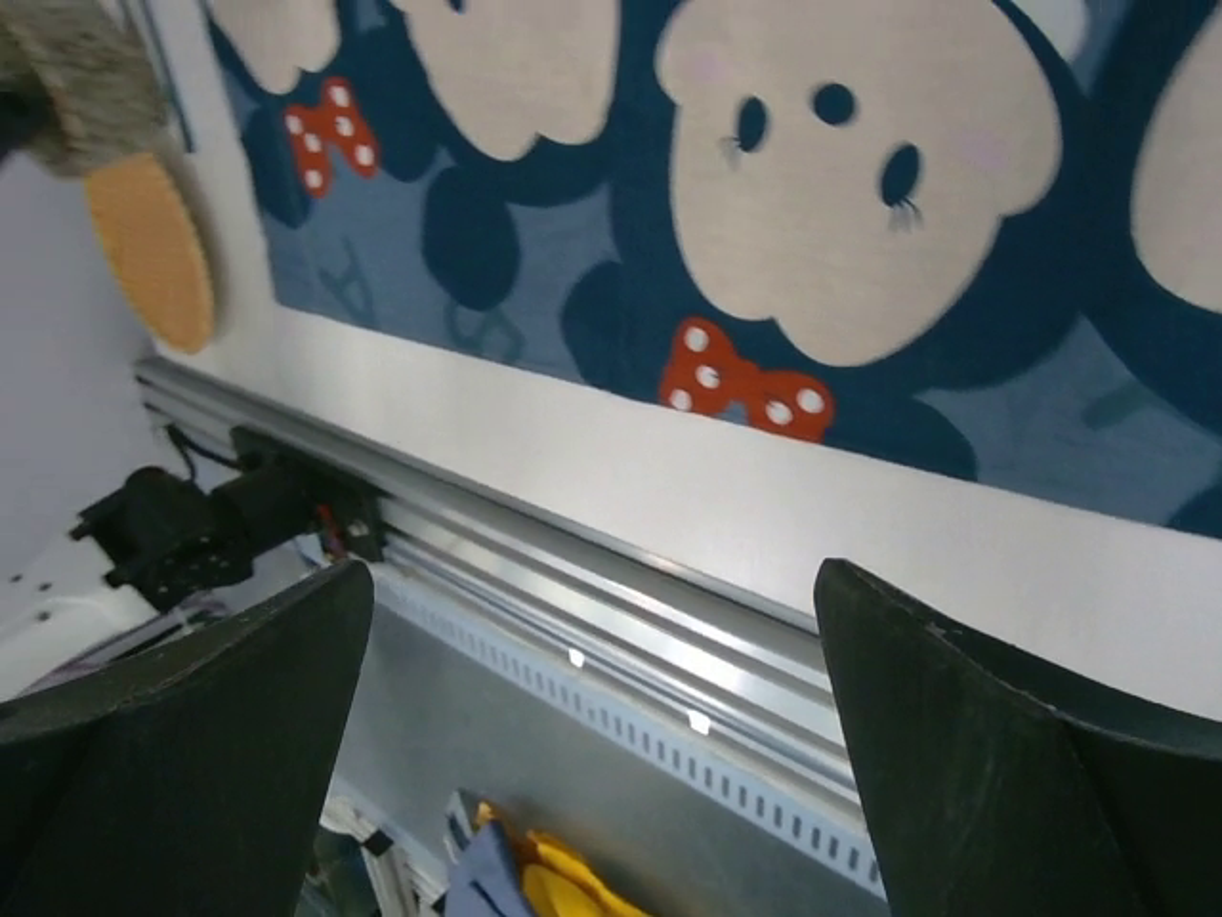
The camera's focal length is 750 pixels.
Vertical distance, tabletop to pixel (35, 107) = 0.14 meters.
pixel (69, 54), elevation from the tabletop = 0.13 meters.
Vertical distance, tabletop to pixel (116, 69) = 0.12 meters.
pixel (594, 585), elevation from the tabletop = 0.00 meters.
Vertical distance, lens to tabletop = 0.26 meters.
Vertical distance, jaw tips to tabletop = 0.17 meters.
